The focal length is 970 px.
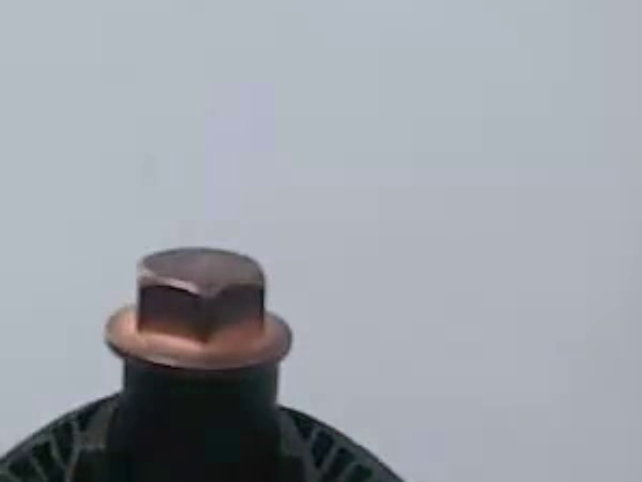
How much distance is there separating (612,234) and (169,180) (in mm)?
187

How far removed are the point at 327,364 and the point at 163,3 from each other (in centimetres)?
17.3

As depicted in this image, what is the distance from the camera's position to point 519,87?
39.7 centimetres

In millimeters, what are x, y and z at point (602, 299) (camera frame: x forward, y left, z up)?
(402, -113, -23)

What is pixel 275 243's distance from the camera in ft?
1.376

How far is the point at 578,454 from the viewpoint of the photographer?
413 millimetres

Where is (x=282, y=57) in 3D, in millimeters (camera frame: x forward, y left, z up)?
(412, 17, 78)

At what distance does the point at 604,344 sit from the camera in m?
0.404

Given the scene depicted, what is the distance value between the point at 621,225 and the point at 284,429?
0.306 m

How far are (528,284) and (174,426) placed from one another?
0.315 meters

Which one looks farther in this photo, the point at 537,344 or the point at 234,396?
the point at 537,344

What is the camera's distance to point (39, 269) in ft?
1.453

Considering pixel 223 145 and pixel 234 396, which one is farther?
pixel 223 145

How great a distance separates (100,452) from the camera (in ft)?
0.363

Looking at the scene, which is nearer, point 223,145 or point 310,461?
point 310,461

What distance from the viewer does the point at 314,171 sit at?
414 millimetres

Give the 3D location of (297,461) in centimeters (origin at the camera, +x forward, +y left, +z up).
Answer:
(11.2, 0.3, -2.5)

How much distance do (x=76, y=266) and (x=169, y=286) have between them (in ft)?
1.137

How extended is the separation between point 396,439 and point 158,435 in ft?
1.070

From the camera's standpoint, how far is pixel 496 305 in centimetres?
41.0

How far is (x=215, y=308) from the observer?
0.105m
